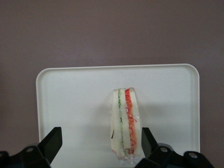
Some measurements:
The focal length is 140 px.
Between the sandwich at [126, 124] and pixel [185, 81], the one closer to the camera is the sandwich at [126, 124].
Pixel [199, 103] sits 31.7 cm from the camera.
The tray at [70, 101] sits 32.3 cm from the camera.
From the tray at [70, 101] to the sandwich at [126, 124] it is 14.6 cm.
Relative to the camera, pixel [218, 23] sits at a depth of 31.8 cm.
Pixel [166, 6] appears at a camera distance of 31.8 cm.
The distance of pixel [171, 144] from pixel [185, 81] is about 15.7 cm.
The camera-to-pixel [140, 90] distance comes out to 32.3 cm.
